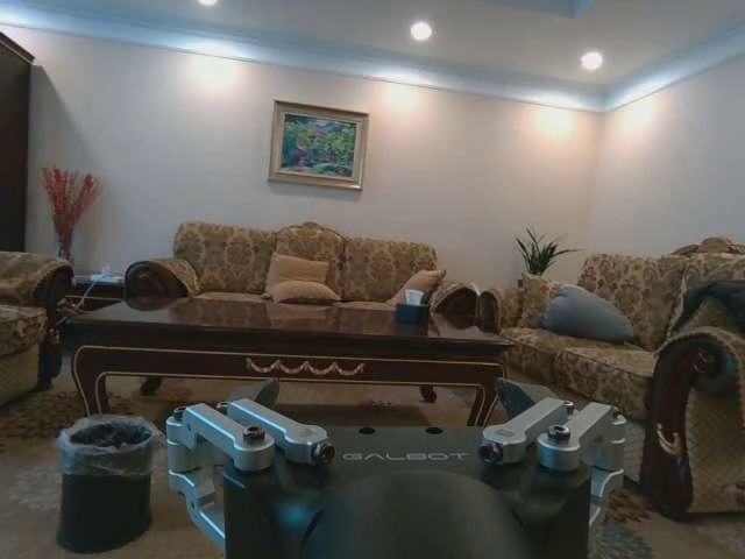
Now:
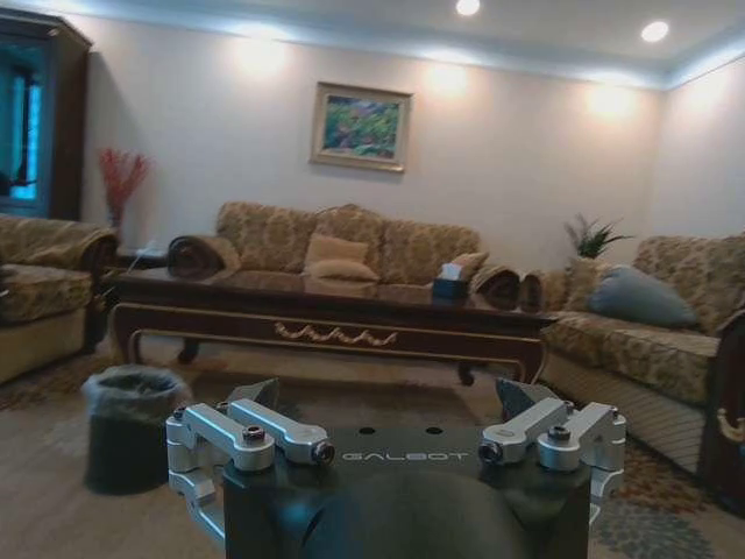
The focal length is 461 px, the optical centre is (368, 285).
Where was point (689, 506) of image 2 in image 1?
[635, 514]
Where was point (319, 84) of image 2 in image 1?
[276, 103]
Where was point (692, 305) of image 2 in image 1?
[631, 321]
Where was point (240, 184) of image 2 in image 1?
[197, 203]
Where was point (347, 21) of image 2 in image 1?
[302, 41]
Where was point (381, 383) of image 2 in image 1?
[347, 405]
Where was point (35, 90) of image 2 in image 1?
out of view
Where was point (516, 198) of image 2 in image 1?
[469, 214]
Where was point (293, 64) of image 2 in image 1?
[249, 83]
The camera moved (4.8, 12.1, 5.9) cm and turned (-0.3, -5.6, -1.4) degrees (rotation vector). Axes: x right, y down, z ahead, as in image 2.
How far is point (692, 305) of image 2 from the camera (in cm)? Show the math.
In image 1: (631, 321)
Lens distortion: small
With the camera's turn undone = (631, 321) rotated by (0.3, 5.6, 1.4) degrees = (693, 328)
Shift in y = 328 − 305 = 23 px
Pixels from centre = 328 − 285 = 43 px
Depth = (focal length × move down − pixels from centre × move ahead) ÷ shift = (461 × 12.1 − 43 × 5.9) ÷ 23 = (5578.1 − 253.7) ÷ 23 = 5324.4 ÷ 23 = 231.5 cm
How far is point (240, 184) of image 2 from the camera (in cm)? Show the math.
In image 1: (197, 203)
Lens distortion: small
With the camera's turn undone = (197, 203) rotated by (0.3, 5.6, 1.4) degrees = (248, 200)
Shift in y = 200 − 184 = 16 px
Pixels from centre = 200 − 285 = -85 px
Depth = (focal length × move down − pixels from centre × move ahead) ÷ shift = (461 × 12.1 − (-85) × 5.9) ÷ 16 = (5578.1 − (-501.5)) ÷ 16 = 6079.6 ÷ 16 = 380.0 cm
